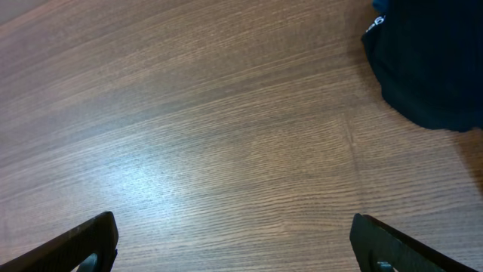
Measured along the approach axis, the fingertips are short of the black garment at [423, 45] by 0.142 meters.
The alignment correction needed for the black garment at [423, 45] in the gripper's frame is 0.151 meters right and 0.055 meters up.
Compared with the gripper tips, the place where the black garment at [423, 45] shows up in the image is higher.
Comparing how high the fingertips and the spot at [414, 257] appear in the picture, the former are higher.
